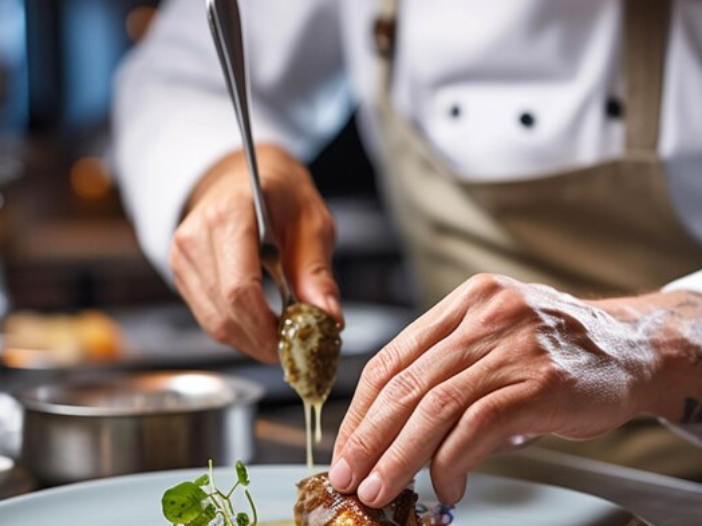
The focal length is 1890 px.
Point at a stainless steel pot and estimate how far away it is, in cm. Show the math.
Location: (137, 423)
Edges: (22, 436), (255, 412)
Size in the image = sqrt((255 - 22)**2 + (436 - 412)**2) = 234 px
Physical size ~ 12.6 cm
Depth = focal length * physical size / size in the image = 1890 * 12.6 / 234 = 101.8 cm
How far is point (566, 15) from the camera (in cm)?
121.1
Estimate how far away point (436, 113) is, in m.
1.323
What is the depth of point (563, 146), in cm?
124.1
